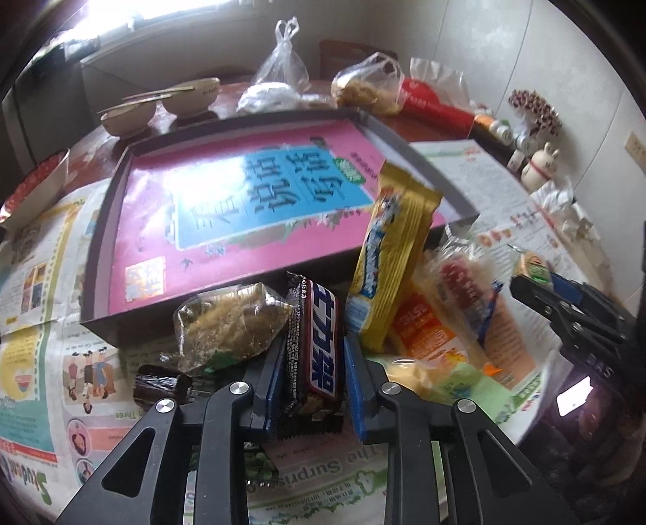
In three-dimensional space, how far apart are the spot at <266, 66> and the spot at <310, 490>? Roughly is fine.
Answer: About 60 cm.
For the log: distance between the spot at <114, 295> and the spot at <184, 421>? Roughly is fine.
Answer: About 13 cm.
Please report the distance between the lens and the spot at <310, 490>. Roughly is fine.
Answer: About 10 cm.
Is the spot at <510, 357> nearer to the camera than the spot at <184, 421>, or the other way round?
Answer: The spot at <184, 421>.
